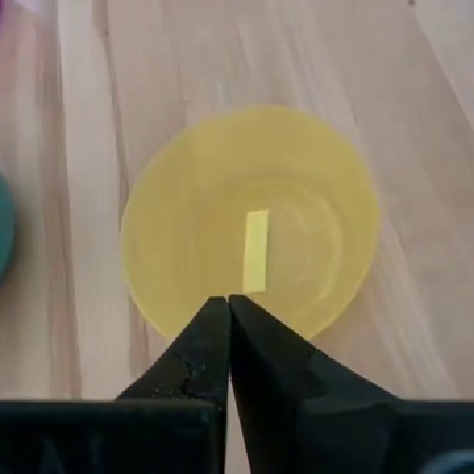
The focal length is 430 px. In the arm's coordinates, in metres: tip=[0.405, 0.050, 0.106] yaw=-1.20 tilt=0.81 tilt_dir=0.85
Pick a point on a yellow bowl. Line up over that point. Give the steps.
Yellow bowl: at (262, 159)
Going straight down, the gripper lands at: (306, 347)
Error right in the picture ~ -0.012 m
Error up in the picture ~ 0.097 m
Picture right, in the arm's axes = (cos(yaw), sin(yaw)) = (cos(-1.20), sin(-1.20)) = (0.362, -0.932)
Picture up, in the arm's axes = (-sin(yaw), cos(yaw)) = (0.932, 0.362)
Move = error right * picture right + error up * picture up = -0.012 * (0.362, -0.932) + 0.097 * (0.932, 0.362) = (0.086, 0.046) m
Target = tip + move = (0.405, 0.050) + (0.086, 0.046) = (0.491, 0.096) m
Length of the move = sqrt(0.086**2 + 0.046**2) = 0.098 m
Lined up before the move (within 0.02 m)? 0.098 >= 0.02, so no
